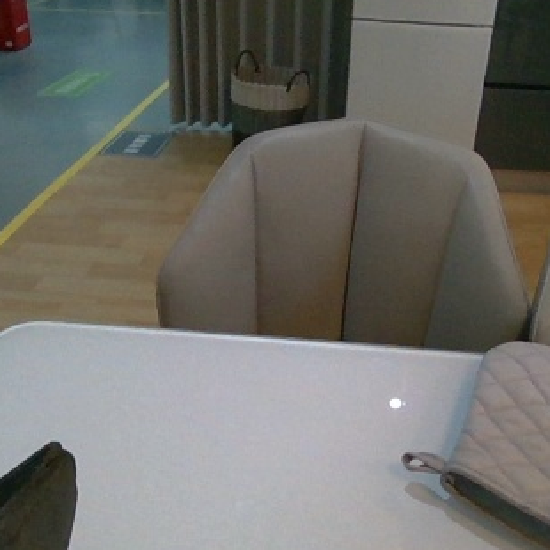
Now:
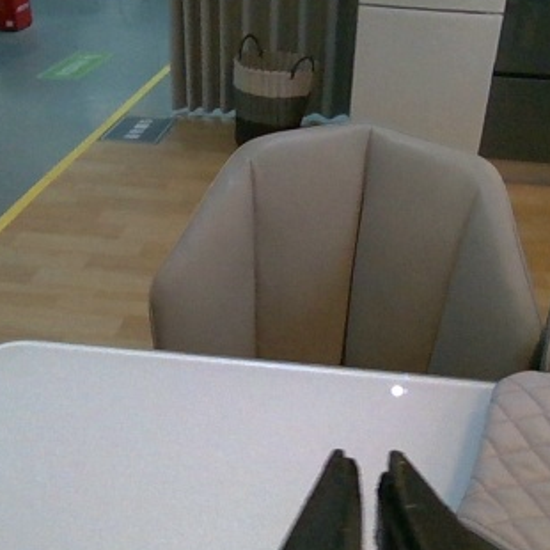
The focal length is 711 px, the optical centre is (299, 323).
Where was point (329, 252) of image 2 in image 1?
[326, 239]
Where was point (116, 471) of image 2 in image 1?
[129, 433]
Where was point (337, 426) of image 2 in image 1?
[337, 392]
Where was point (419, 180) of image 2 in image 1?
[411, 169]
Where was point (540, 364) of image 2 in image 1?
[527, 338]
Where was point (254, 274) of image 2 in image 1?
[256, 260]
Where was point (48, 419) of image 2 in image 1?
[64, 389]
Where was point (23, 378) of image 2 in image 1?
[39, 355]
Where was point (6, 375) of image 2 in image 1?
[22, 352]
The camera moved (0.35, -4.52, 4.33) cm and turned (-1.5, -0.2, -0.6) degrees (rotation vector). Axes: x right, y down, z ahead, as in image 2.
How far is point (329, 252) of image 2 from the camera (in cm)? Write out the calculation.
Match in image 1: (326, 239)
Lens distortion: small
With the camera's turn undone = (326, 239) rotated by (1.5, 0.2, 0.6) degrees = (330, 220)
Disparity in y = 220 − 252 = -32 px
Pixels from centre = 220 − 323 = -103 px
Depth = (focal length × move down − pixels from centre × move ahead) / disparity = (711 × (-4.52) − (-103) × 4.33) / (-32) = (-3213.72 − (-445.99)) / (-32) = -2767.73 / (-32) = 86.5 cm
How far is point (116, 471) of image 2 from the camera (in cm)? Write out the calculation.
Match in image 1: (129, 433)
Lens distortion: small
With the camera's turn undone = (129, 433) rotated by (1.5, 0.2, 0.6) degrees = (131, 412)
Disparity in y = 412 − 471 = -59 px
Pixels from centre = 412 − 323 = 89 px
Depth = (focal length × move down − pixels from centre × move ahead) / disparity = (711 × (-4.52) − 89 × 4.33) / (-59) = (-3213.72 − 385.37) / (-59) = -3599.09 / (-59) = 61.0 cm
